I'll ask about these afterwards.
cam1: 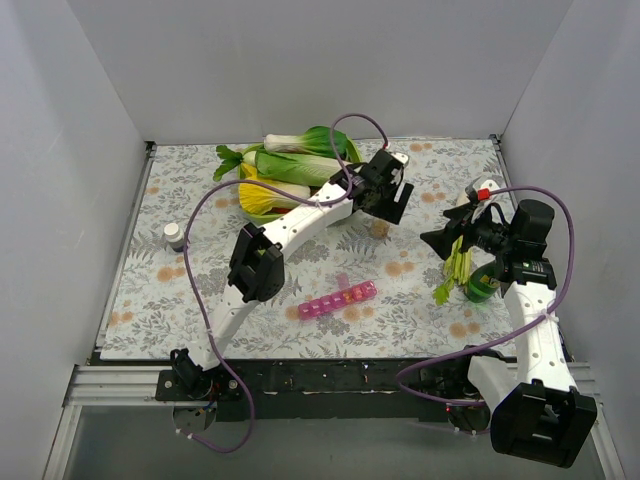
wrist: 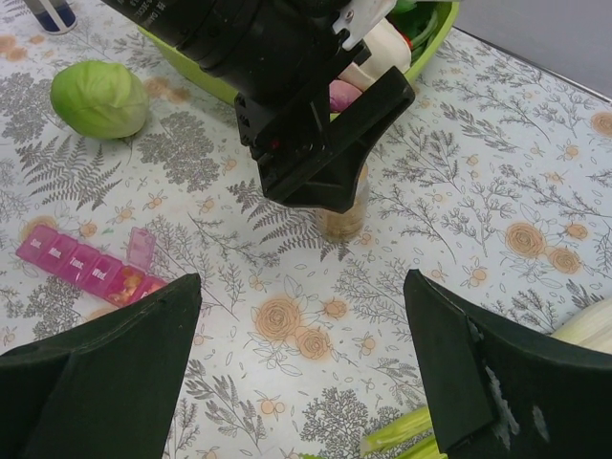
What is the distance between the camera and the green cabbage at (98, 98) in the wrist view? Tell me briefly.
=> 39.5 centimetres.
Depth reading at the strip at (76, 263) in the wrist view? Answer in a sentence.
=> The strip at (76, 263) in the wrist view sits about 37.0 centimetres away.
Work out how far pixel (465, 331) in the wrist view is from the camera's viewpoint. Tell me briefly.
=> About 9.3 centimetres.
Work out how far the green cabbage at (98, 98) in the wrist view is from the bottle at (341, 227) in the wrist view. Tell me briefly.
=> Approximately 29.1 centimetres.
